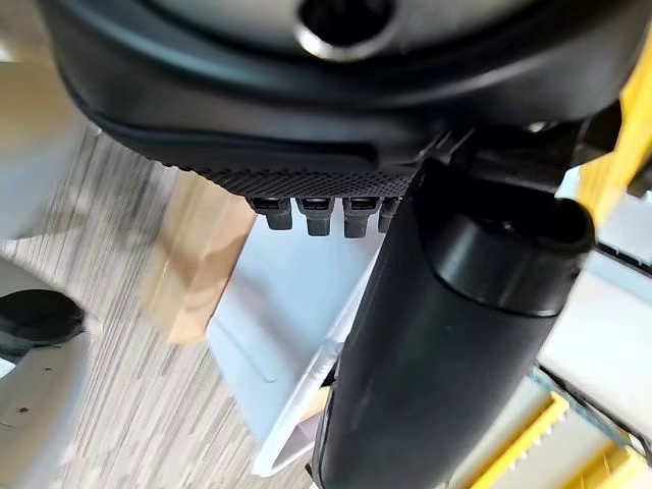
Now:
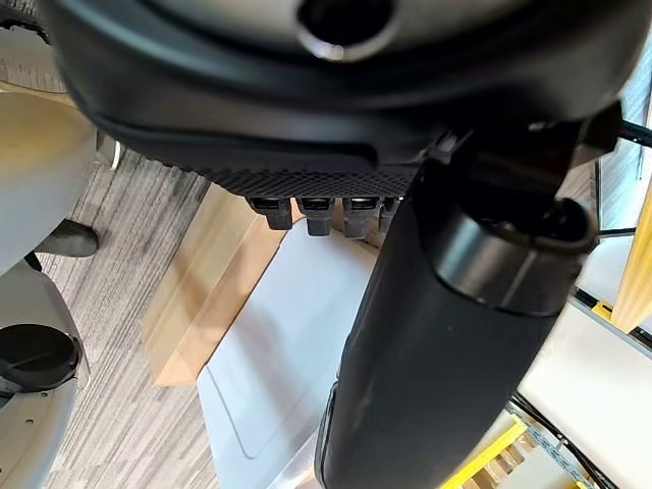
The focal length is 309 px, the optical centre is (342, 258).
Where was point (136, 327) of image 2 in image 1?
[133, 298]
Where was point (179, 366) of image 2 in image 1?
[188, 321]
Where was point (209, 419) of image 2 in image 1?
[226, 366]
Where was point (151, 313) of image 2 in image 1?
[148, 281]
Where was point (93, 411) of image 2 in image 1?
[99, 392]
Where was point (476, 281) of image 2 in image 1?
on the gripper
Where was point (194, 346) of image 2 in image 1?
[200, 302]
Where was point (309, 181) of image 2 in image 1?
on the gripper
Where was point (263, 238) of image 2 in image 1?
hidden
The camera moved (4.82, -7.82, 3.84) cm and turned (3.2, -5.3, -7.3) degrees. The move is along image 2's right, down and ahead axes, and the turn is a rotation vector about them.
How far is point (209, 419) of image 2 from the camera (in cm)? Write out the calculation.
In image 1: (226, 366)
Lens distortion: small
With the camera's turn undone = (226, 366) rotated by (-3.2, 5.3, 7.3) degrees = (242, 368)
Disparity in y = 368 − 419 = -51 px
Pixels from centre = 368 − 258 = 110 px
Depth = (focal length × move down − pixels from centre × move ahead) / disparity = (309 × (-7.82) − 110 × 3.84) / (-51) = (-2416.38 − 422.4) / (-51) = -2838.78 / (-51) = 55.7 cm
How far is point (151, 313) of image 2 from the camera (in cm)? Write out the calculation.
In image 1: (148, 281)
Lens distortion: small
With the camera's turn undone = (148, 281) rotated by (-3.2, 5.3, 7.3) degrees = (183, 275)
Disparity in y = 275 − 313 = -38 px
Pixels from centre = 275 − 258 = 17 px
Depth = (focal length × move down − pixels from centre × move ahead) / disparity = (309 × (-7.82) − 17 × 3.84) / (-38) = (-2416.38 − 65.28) / (-38) = -2481.66 / (-38) = 65.3 cm
